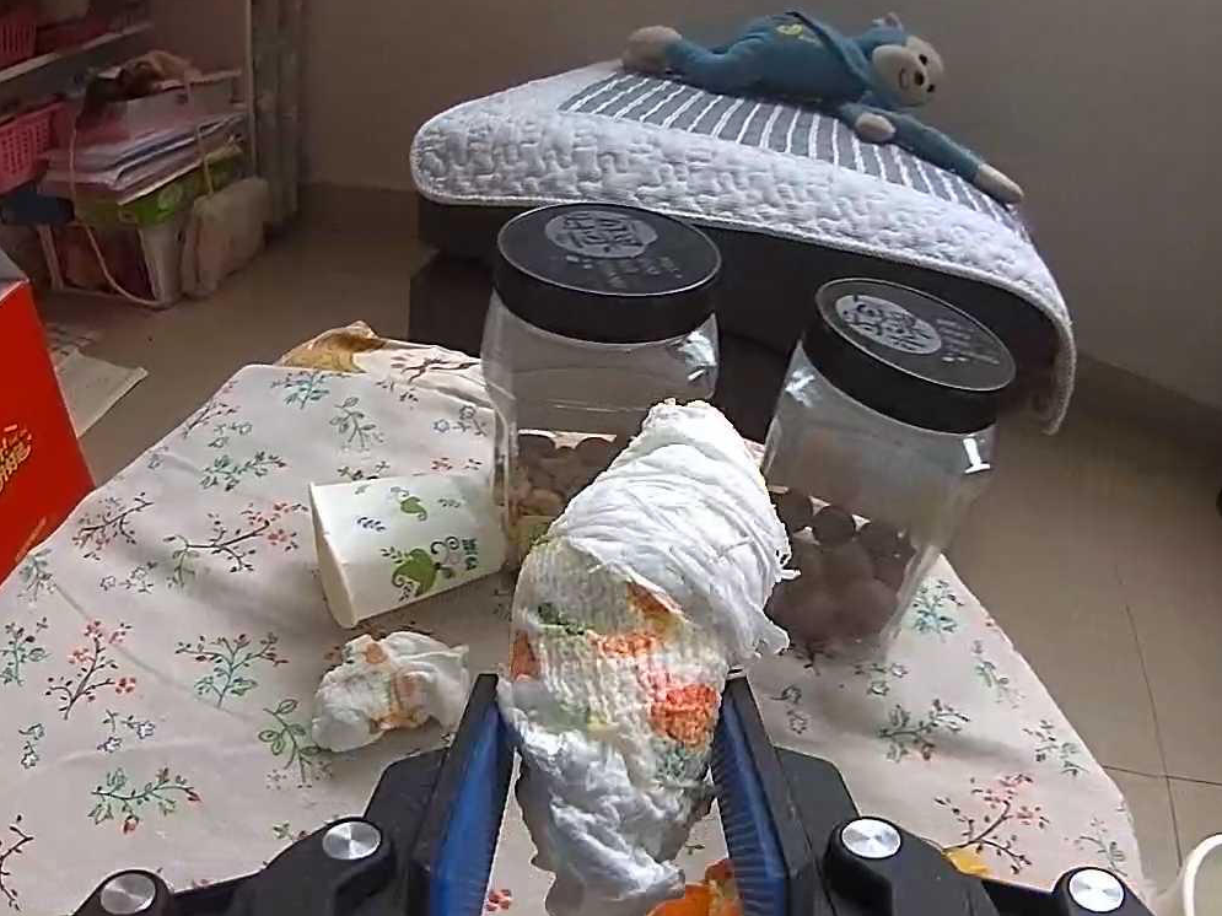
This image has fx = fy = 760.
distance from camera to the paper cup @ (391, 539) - 32 cm
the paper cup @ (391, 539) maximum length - 8 cm
